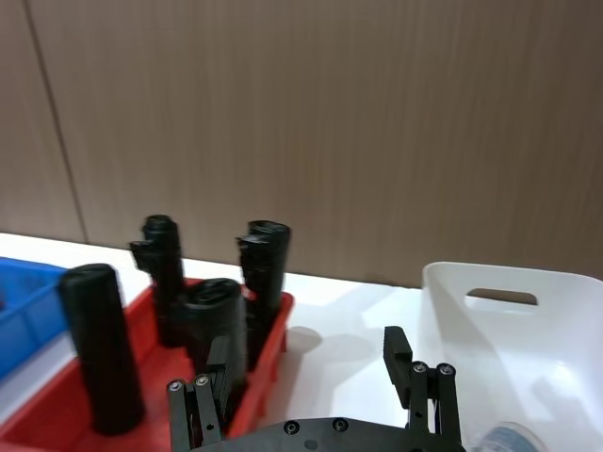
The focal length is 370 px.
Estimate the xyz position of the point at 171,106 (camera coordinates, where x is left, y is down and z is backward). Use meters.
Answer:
(0.193, -0.180, -0.555)

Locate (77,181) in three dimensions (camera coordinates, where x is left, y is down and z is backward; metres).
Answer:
(0.390, -0.079, -0.646)

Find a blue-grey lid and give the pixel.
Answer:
[513, 439]

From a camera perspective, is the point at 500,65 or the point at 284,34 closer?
the point at 500,65

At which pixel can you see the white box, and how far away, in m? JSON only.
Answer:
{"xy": [471, 312], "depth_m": 0.432}

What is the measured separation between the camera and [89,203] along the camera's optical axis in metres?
0.660

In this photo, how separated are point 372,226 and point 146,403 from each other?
1.205ft

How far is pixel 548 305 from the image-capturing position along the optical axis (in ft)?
1.350

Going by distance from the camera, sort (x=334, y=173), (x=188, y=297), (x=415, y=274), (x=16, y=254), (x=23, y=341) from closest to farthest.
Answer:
1. (x=188, y=297)
2. (x=23, y=341)
3. (x=334, y=173)
4. (x=415, y=274)
5. (x=16, y=254)

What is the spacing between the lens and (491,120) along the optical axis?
18.04 inches

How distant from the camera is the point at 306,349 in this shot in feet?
1.490

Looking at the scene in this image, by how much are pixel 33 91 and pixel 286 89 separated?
1.397 ft

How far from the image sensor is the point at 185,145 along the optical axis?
0.574 metres

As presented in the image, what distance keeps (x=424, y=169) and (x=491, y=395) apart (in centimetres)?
28.2

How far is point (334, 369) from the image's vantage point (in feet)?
1.393

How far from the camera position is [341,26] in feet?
1.506

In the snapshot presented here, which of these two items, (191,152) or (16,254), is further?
(16,254)

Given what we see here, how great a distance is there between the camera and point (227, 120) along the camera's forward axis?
542 millimetres

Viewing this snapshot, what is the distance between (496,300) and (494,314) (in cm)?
14.6
